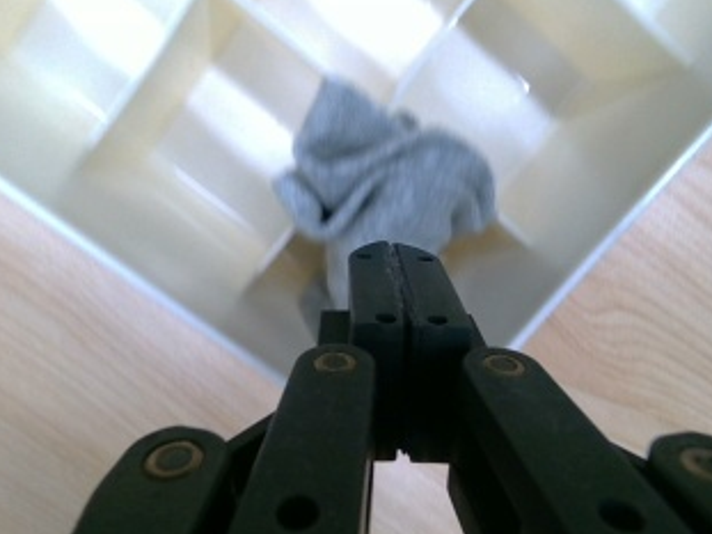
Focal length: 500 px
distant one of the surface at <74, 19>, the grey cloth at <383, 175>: surface at <74, 19>
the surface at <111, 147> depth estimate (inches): 5.7
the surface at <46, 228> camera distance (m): 0.187
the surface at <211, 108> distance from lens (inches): 6.9
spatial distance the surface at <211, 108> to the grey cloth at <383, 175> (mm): 80
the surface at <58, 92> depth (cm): 17.0
